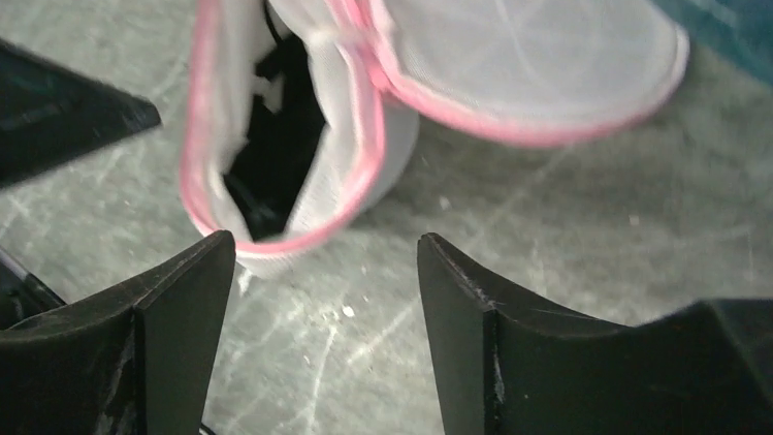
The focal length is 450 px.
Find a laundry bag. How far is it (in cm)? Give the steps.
Position in the image: (501, 36)
Edges: (188, 107), (657, 107)
Apparent size = 657 - 188 = 469 px
Real size ~ 25.7 cm
Distance from the camera = focal length * real size / apparent size = 450 * 25.7 / 469 = 24.7 cm
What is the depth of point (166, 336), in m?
0.10
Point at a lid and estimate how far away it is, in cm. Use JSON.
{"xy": [527, 48], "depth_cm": 25.9}
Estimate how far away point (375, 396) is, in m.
0.28
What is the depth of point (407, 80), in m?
0.20
